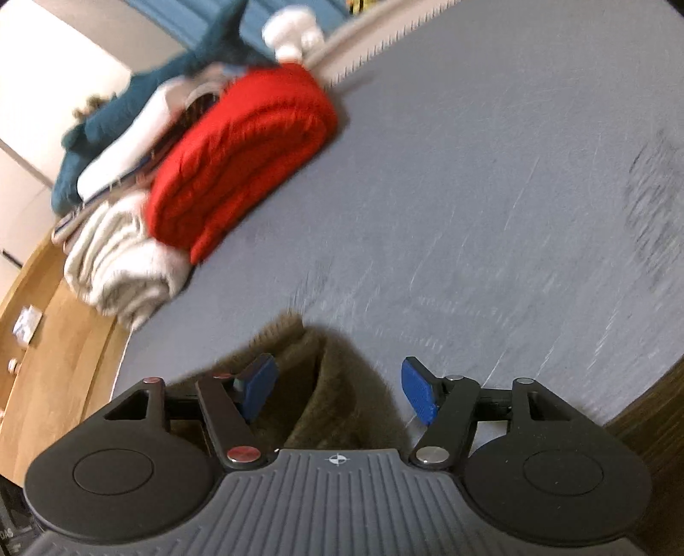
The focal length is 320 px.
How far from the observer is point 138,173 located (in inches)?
30.37

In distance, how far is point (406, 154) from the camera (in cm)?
41.2

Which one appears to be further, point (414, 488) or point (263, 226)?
point (263, 226)

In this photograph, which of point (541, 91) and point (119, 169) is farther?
point (119, 169)

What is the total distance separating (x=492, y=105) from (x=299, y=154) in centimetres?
45.0

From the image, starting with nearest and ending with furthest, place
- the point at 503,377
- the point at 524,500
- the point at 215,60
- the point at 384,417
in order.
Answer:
1. the point at 524,500
2. the point at 503,377
3. the point at 384,417
4. the point at 215,60

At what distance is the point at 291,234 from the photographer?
537 millimetres

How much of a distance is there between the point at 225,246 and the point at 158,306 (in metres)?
0.495

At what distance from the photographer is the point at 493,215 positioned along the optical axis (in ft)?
0.838

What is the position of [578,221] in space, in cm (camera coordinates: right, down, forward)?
(18.0, -5.1, 19.0)

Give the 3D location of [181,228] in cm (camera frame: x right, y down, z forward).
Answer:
(-44.2, -16.9, 80.4)

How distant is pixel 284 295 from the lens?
44.3 centimetres

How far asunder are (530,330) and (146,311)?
1.250 meters

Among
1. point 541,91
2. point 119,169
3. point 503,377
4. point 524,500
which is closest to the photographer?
point 524,500

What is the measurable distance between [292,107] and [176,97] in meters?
0.357

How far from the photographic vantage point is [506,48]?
0.378m

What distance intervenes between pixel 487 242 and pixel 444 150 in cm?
17.0

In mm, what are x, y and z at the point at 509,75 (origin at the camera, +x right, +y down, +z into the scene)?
(241, -304, 336)

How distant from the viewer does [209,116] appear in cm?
65.2

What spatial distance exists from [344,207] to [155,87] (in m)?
0.759

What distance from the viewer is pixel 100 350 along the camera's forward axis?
3.503 ft

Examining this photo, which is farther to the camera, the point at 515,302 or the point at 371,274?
the point at 371,274

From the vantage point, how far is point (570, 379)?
14.9 centimetres
